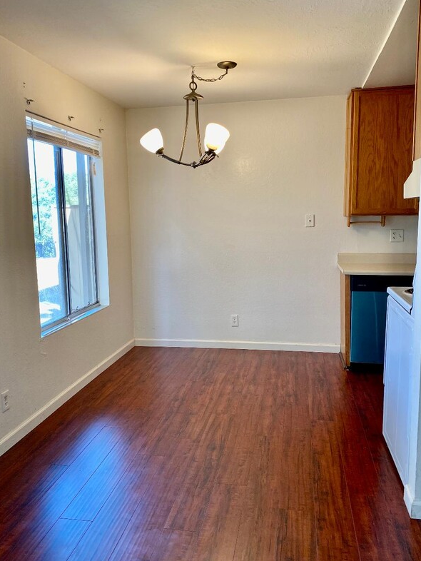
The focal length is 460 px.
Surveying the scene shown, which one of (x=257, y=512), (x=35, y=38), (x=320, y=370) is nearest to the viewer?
(x=257, y=512)

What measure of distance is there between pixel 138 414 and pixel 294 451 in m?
1.09

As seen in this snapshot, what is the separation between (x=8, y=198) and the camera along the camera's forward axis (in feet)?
8.63

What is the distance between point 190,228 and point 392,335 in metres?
2.40

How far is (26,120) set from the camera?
282 centimetres

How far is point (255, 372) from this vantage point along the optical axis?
3.81 meters

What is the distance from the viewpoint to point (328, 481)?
2.26 meters

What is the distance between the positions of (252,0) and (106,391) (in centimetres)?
273

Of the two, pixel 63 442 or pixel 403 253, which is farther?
pixel 403 253

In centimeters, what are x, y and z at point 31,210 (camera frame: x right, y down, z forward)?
(-113, -44, 286)

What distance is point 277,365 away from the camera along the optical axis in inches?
156

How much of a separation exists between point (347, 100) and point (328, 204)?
35.6 inches

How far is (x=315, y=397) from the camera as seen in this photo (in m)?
3.29

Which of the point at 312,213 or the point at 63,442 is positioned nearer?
the point at 63,442

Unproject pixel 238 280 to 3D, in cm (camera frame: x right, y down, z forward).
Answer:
(27, 0, 439)

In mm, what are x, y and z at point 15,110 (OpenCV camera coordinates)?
(-1157, -1005, 2691)

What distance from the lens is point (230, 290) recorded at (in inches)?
174

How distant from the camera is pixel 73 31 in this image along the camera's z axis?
246 centimetres

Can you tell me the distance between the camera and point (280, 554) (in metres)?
1.78

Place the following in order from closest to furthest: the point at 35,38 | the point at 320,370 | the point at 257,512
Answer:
the point at 257,512
the point at 35,38
the point at 320,370

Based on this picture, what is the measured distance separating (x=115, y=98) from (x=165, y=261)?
1.55 m

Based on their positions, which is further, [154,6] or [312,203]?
[312,203]

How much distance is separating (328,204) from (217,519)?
2.96 metres
